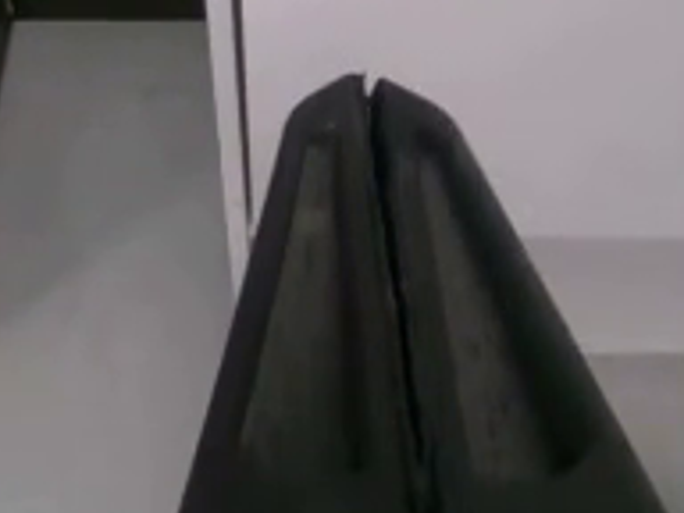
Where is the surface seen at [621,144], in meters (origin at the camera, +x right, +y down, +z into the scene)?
(0.112, -0.046, 0.476)

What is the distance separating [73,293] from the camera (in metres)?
0.663

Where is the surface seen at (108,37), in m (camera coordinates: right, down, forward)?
(-0.157, -0.146, 0.764)

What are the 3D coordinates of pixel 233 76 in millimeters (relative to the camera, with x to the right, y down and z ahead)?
(-42, -69, 441)

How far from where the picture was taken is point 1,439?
0.618m

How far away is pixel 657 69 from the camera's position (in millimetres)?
436

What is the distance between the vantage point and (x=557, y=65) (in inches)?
17.16

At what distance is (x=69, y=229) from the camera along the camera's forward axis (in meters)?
0.685

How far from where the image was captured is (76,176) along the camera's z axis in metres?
0.705

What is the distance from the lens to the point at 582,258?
2.129 ft

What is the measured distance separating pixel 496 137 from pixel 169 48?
352mm

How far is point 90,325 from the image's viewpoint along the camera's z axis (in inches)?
25.70

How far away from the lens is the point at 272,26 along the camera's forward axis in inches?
16.45
